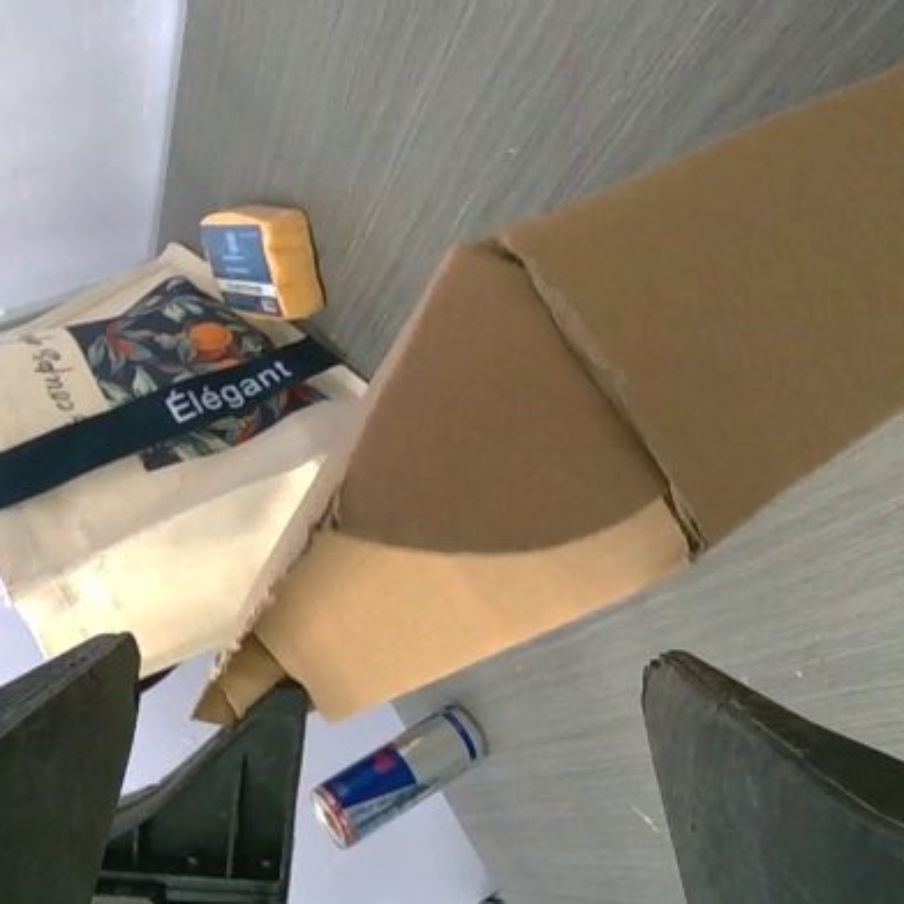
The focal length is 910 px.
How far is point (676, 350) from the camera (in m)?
0.15
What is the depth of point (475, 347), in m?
0.14
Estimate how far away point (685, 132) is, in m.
0.32
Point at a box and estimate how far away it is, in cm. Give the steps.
Pixel: (616, 375)
Endpoints: (574, 207), (718, 540)
Size in pixels = √((718 - 574)² + (540 - 207)²) = 363 px
Real size ≈ 6.1 cm
Distance = focal length × real size / size in pixels = 910 × 6.1 / 363 = 15.3 cm
